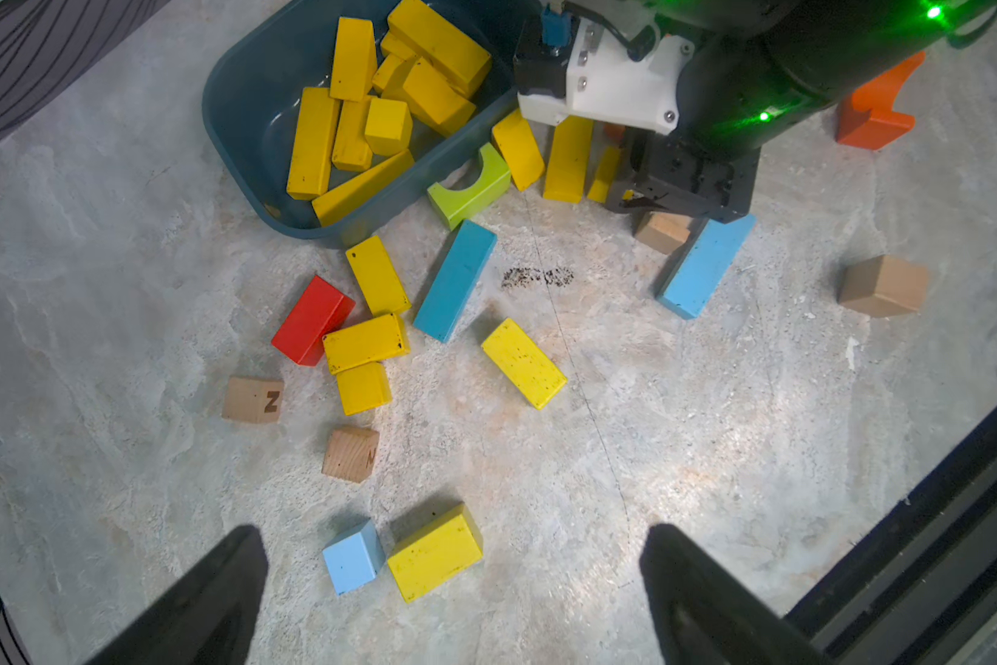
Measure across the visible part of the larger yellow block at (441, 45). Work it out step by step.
Actual size ≈ 9.5 cm
Endpoints: (396, 7), (483, 80)
Apparent size = √((483 - 396)² + (80 - 7)²) = 114 px
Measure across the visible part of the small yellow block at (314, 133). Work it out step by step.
Actual size ≈ 9.2 cm
Endpoints: (305, 199), (322, 87)
Apparent size = √((322 - 305)² + (199 - 87)²) = 113 px
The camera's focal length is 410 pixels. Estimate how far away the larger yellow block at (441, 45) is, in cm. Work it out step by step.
Depth = focal length × actual size / apparent size = 410 × 9.5 / 114 = 34.2 cm
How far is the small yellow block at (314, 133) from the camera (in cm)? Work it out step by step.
Depth = focal length × actual size / apparent size = 410 × 9.2 / 113 = 33.4 cm
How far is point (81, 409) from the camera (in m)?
0.34
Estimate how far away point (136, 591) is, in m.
0.31
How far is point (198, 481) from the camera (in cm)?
31.9
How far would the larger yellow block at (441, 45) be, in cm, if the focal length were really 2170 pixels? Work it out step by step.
Depth = focal length × actual size / apparent size = 2170 × 9.5 / 114 = 180.8 cm
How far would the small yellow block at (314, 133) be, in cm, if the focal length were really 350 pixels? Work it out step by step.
Depth = focal length × actual size / apparent size = 350 × 9.2 / 113 = 28.5 cm
